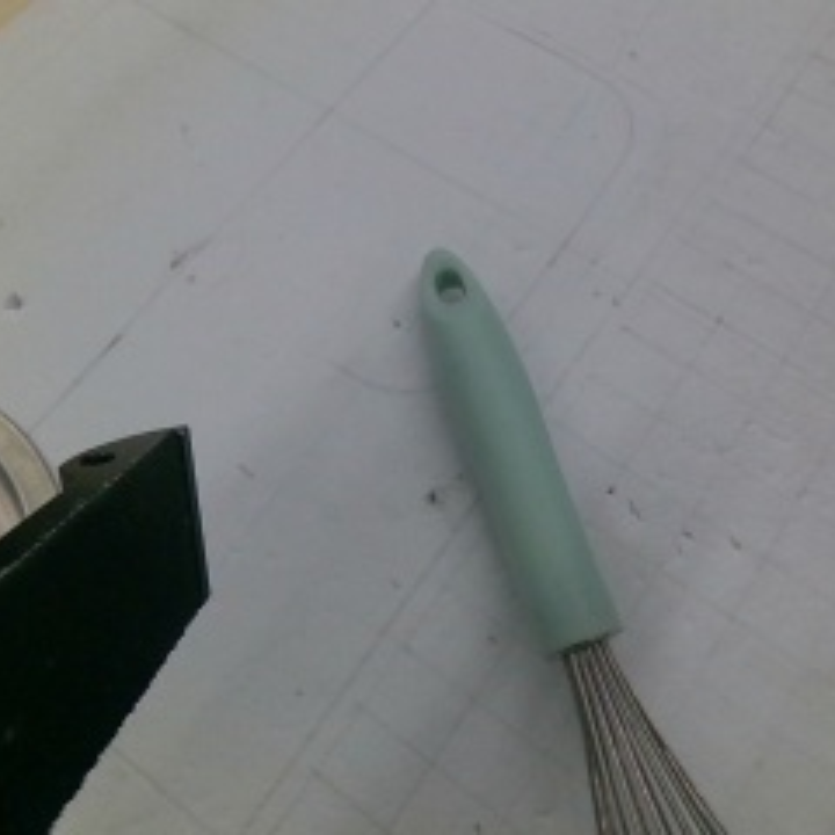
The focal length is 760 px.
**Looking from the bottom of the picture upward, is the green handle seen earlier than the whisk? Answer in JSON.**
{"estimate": "no"}

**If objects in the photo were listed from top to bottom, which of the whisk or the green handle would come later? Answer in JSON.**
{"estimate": "the whisk"}

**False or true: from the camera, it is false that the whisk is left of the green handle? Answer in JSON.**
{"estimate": "true"}

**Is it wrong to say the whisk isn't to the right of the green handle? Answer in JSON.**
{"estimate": "yes"}

